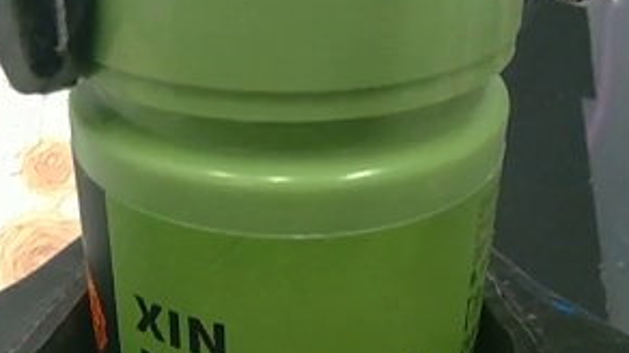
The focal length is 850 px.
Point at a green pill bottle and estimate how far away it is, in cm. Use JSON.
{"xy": [291, 113], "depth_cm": 7.4}
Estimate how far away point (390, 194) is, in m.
0.079
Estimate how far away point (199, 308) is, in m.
0.084
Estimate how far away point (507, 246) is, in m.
0.376
